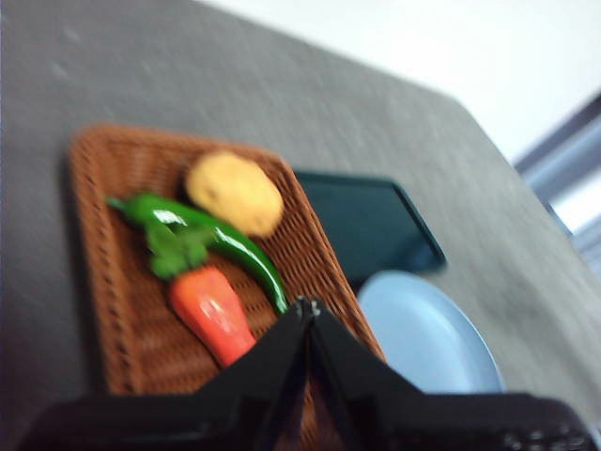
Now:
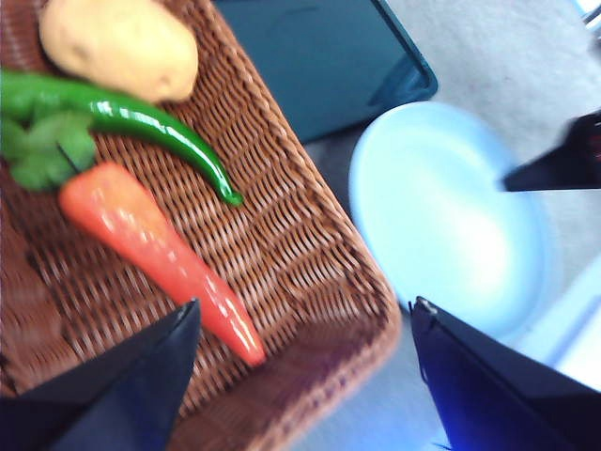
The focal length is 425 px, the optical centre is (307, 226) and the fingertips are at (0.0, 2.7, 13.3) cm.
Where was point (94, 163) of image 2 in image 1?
[204, 266]
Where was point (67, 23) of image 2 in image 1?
[208, 175]
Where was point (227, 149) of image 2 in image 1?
[289, 279]
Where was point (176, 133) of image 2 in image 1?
[257, 259]
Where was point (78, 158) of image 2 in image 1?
[194, 260]
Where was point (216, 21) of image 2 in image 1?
[298, 190]
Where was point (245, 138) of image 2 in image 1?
[305, 271]
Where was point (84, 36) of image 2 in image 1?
[217, 185]
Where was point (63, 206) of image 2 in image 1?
[176, 291]
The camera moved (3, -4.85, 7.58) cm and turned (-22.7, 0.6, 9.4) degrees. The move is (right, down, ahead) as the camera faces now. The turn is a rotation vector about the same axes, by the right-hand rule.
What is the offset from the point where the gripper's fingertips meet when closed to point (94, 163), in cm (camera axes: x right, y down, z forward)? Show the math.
Match in image 1: (204, 266)
Lens distortion: small
With the camera's turn undone = (204, 266) rotated by (22.7, -0.6, -9.4) degrees = (190, 112)
Shift in x = 190 − 94 = 96 px
Pixels from centre = 190 − 307 = -117 px
Depth = (focal length × move right − pixels from centre × move ahead) / shift = (425 × 3 − (-117) × 7.58) / 96 = (1275 − (-886.86)) / 96 = 2161.86 / 96 = 22.5 cm
Right of the camera = (x − centre x) × depth / focal length = (94 − 307) × 22.5 / 425 = -11.3 cm
Down from the camera = (y − centre y) × depth / focal length = (163 − 226) × 22.5 / 425 = -3.3 cm
Offset = (right, down, depth) − fingertips = (-11.3, -3.3, 22.5) − (0.0, 2.7, 13.3) = (-11.3, -6.0, 9.2) cm
If I closed now, would that point be between the fingertips? no
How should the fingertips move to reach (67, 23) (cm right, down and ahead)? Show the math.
Match in image 1: (208, 175)
Lens distortion: small
With the camera's turn undone = (208, 175) rotated by (22.7, -0.6, -9.4) degrees = (167, 7)
Shift in x = 167 − 67 = 100 px
Pixels from centre = 167 − 307 = -140 px
Depth = (focal length × move right − pixels from centre × move ahead) / shift = (425 × 3 − (-140) × 7.58) / 100 = (1275 − (-1061.2)) / 100 = 2336.2 / 100 = 23.4 cm
Right of the camera = (x − centre x) × depth / focal length = (67 − 307) × 23.4 / 425 = -13.2 cm
Down from the camera = (y − centre y) × depth / focal length = (23 − 226) × 23.4 / 425 = -11.2 cm
Offset = (right, down, depth) − fingertips = (-13.2, -11.2, 23.4) − (0.0, 2.7, 13.3) = (-13.2, -13.9, 10.1) cm
If I closed now, would that point be between the fingertips? no
